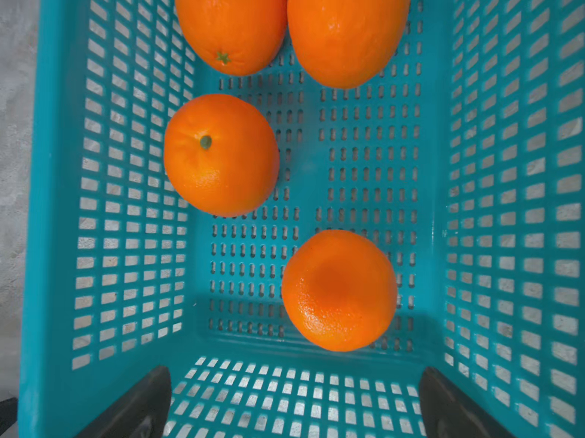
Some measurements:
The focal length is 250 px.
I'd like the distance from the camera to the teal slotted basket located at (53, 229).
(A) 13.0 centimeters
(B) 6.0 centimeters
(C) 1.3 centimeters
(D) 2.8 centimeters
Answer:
A
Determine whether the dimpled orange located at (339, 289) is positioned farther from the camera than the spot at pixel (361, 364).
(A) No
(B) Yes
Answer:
A
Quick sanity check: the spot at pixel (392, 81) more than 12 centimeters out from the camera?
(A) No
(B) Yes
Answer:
B
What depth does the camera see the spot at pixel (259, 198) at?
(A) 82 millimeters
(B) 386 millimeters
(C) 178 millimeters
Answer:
C
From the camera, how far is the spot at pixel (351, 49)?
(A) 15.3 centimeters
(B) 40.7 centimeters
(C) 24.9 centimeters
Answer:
A
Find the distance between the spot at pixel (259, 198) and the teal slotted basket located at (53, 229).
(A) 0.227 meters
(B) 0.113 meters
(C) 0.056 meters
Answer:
B
